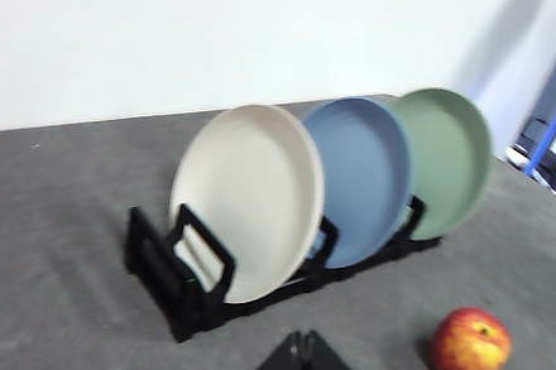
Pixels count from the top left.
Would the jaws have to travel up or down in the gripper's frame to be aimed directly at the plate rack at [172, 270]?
down
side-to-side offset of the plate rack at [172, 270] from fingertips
left by 119 mm
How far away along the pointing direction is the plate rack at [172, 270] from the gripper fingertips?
about 367 mm
